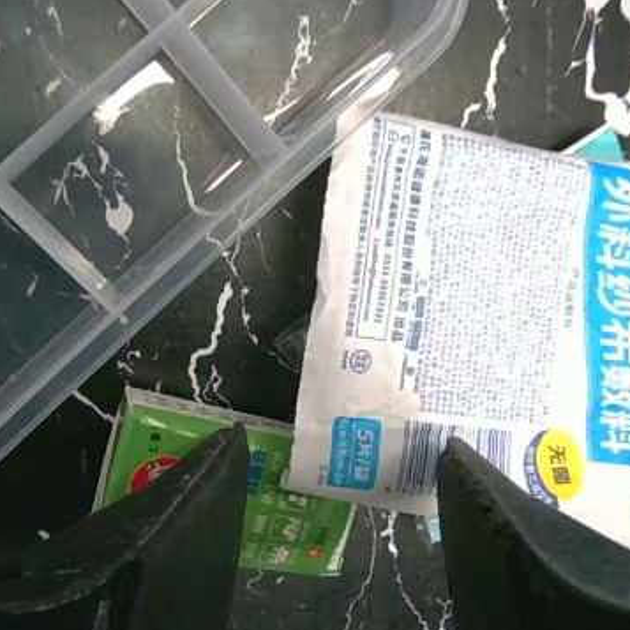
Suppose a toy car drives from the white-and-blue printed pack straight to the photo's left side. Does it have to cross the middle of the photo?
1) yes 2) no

1) yes

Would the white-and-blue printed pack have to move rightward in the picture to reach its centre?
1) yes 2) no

2) no

